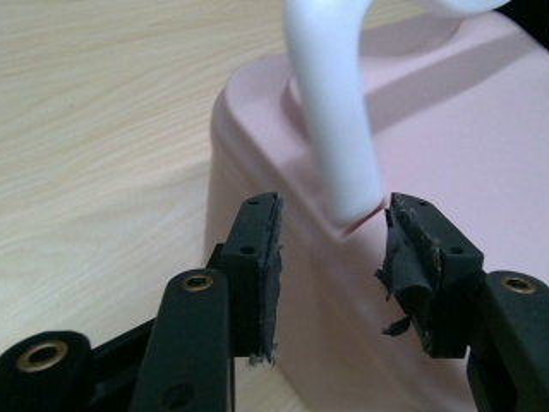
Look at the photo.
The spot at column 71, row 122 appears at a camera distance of 30 cm.
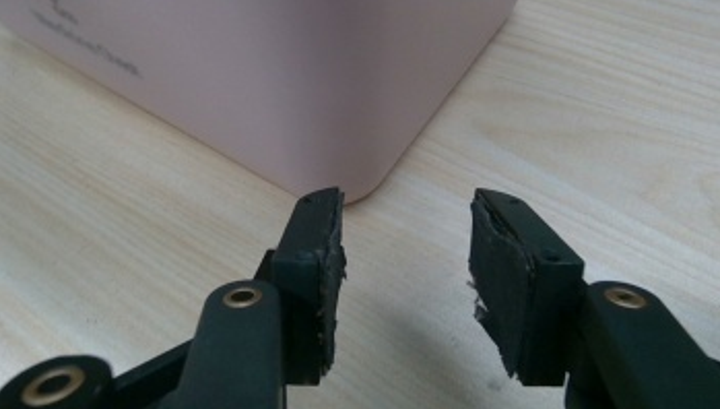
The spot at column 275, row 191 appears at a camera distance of 16 cm.
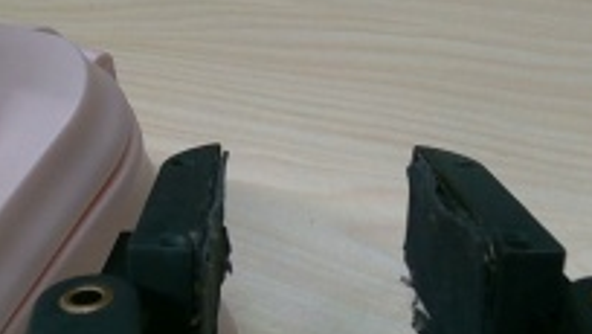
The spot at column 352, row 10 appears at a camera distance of 36 cm.
